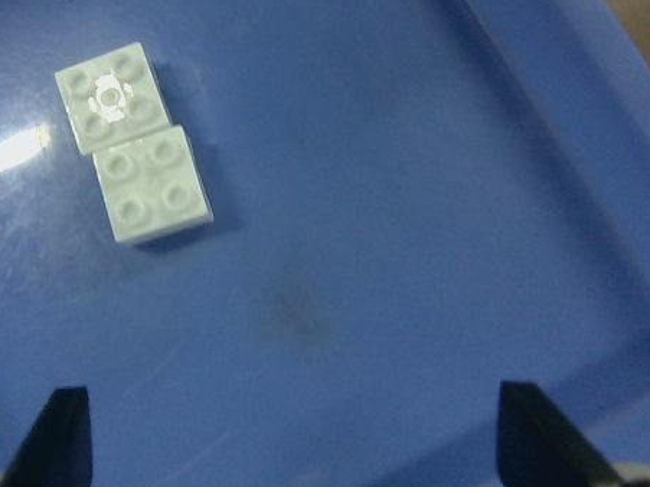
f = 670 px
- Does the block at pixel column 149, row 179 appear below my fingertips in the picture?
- No.
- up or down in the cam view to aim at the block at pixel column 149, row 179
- Going by the hand-eye camera, the hand must shift toward the block at pixel column 149, row 179 up.
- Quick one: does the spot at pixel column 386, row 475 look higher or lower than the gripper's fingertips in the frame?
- The spot at pixel column 386, row 475 is lower in the frame.
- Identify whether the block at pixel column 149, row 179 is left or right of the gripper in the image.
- The block at pixel column 149, row 179 is positioned to the gripper's left.
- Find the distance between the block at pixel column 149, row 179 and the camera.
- The estimated depth of the block at pixel column 149, row 179 from the camera is 8.8 inches.
